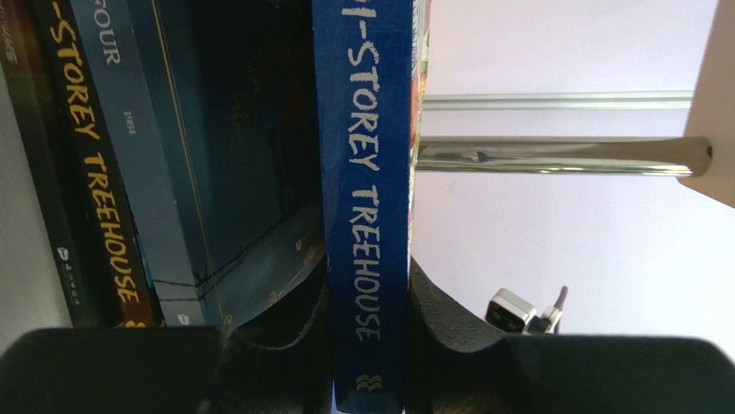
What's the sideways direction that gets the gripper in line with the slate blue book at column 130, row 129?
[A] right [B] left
[B]
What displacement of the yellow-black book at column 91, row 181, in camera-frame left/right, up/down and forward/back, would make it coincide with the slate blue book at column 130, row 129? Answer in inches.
right 0.7 inches, up 0.5 inches, back 0.4 inches
